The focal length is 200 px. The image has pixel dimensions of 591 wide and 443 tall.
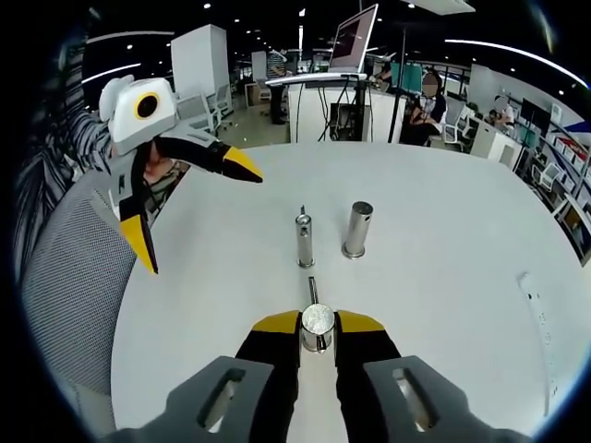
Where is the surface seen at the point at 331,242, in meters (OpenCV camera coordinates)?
(0.029, 0.020, 0.228)

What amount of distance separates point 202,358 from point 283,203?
0.737 feet

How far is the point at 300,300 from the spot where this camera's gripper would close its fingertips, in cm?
5.3

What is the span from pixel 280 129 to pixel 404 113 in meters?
1.920

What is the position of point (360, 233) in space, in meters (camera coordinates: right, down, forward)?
(0.052, 0.008, 0.185)

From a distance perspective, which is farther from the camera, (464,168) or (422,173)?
(464,168)

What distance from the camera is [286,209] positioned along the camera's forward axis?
10.64 inches

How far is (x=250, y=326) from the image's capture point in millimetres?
157

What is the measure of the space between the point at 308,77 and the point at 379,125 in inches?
64.79

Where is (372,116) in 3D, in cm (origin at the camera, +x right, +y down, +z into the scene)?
(61.7, -102.5, 156.4)

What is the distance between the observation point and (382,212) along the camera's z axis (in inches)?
10.40

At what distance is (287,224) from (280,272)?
71mm

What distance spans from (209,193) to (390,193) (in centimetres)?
30.7

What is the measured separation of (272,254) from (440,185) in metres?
0.347

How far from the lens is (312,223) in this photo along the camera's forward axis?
0.250m

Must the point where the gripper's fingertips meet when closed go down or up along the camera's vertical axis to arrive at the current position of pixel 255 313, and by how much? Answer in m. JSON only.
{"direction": "down", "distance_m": 0.021}

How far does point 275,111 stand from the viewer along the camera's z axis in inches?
124.72

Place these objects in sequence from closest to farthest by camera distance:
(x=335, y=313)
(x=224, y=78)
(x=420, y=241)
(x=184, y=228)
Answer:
(x=335, y=313)
(x=420, y=241)
(x=184, y=228)
(x=224, y=78)

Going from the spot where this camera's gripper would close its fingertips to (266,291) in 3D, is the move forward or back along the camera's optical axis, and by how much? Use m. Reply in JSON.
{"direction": "forward", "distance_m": 0.059}

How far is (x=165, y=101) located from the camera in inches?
4.73

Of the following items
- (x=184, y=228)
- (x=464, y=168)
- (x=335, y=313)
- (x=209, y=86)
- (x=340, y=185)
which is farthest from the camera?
(x=209, y=86)

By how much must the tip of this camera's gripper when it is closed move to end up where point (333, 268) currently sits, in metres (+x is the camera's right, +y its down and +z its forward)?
(0.024, -0.016, 0.077)

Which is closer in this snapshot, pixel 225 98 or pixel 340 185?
pixel 340 185

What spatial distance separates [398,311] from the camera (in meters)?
0.163

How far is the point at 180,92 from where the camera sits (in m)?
2.410

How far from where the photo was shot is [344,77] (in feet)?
1.244

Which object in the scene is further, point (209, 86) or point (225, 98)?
point (225, 98)
